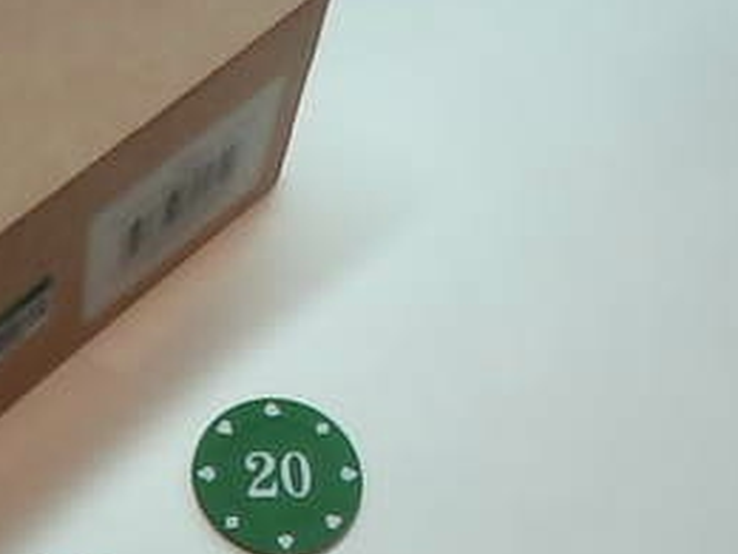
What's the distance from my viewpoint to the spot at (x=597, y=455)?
30.8 cm
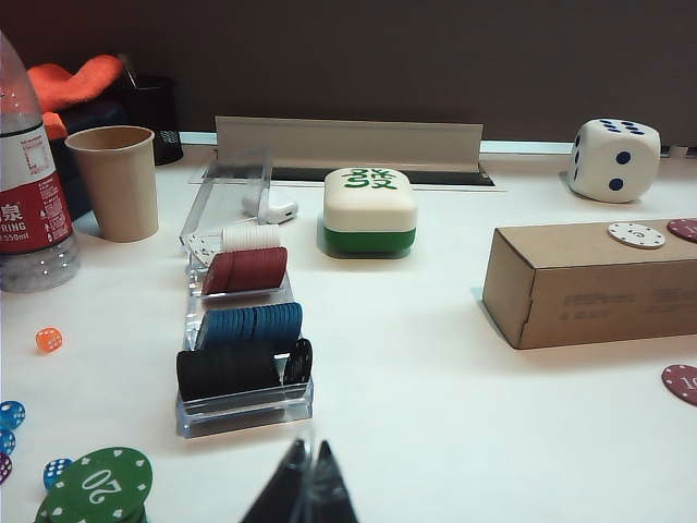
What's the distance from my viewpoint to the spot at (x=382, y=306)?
39.2 cm
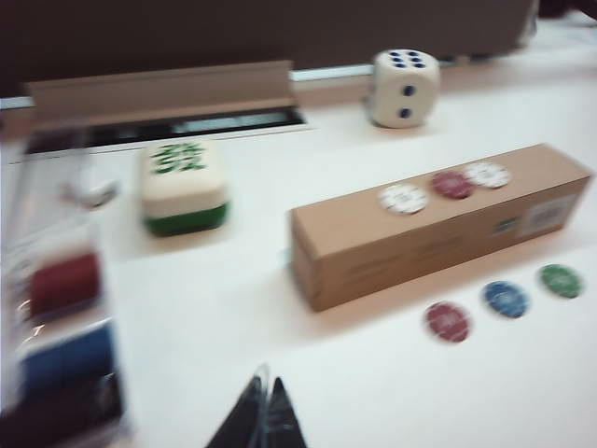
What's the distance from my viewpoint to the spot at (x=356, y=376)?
32.6 cm
